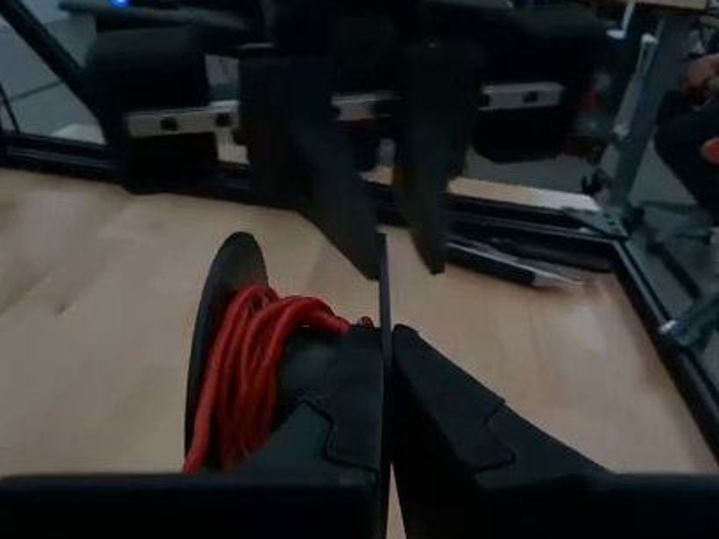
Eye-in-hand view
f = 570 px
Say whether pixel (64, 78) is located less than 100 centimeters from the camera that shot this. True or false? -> true
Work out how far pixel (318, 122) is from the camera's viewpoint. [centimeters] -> 19.1 centimeters
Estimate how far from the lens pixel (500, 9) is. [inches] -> 8.5 inches
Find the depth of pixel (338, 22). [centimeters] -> 20.9 centimeters
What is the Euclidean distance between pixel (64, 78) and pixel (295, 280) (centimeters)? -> 35.4 centimeters
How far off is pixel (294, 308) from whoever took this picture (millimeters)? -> 120 millimeters
